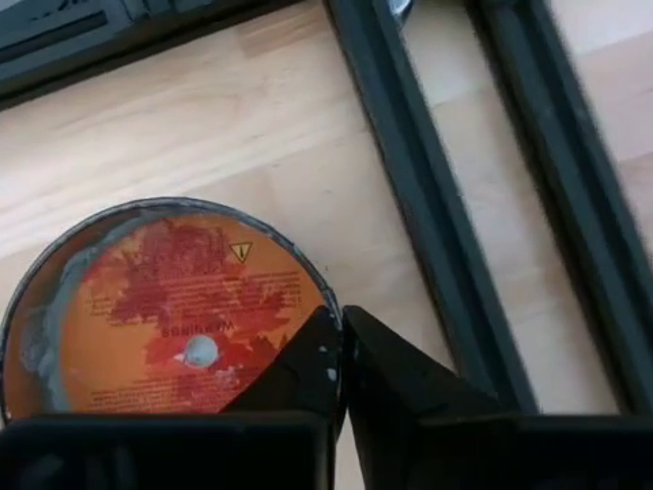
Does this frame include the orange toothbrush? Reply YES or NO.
NO

Give the depth of the point at (79, 313) relative to the camera. Answer in cm. Round it.
10 centimeters

Please tell me the depth of the point at (216, 391) as seen from the camera. Answer in cm. Round it.
10 centimeters

Locate an orange-labelled candle jar with one point. (Use unknown if it's out of view.)
(162, 313)

